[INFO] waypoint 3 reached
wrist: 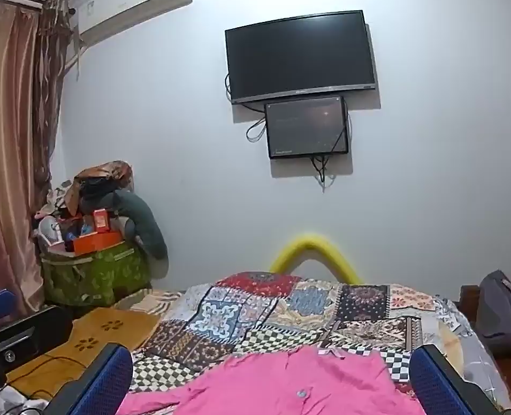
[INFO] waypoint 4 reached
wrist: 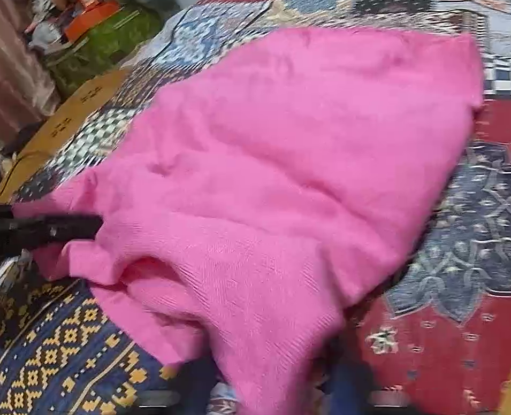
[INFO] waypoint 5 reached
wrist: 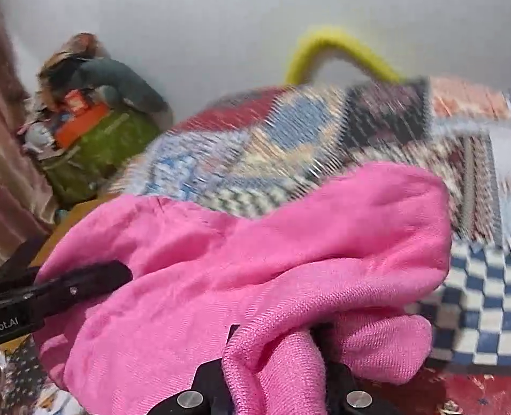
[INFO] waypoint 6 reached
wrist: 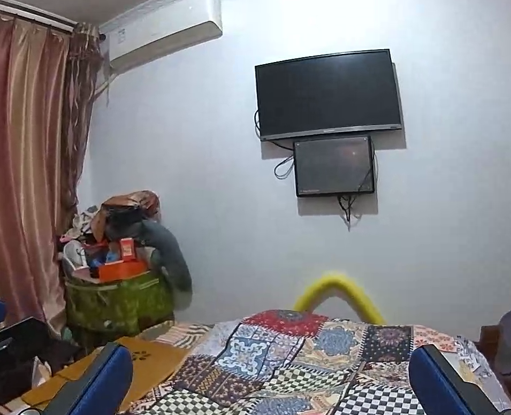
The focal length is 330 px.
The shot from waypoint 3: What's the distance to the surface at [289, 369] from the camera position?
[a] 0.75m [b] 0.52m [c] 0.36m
b

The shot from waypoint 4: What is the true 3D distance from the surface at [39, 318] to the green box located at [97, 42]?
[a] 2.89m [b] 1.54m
b

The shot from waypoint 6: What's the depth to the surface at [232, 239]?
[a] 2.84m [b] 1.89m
b

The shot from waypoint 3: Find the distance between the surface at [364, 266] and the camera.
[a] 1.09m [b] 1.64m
b

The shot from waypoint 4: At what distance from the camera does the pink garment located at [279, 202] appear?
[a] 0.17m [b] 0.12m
a

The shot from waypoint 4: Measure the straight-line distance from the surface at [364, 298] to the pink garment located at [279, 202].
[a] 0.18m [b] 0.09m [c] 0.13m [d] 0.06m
d

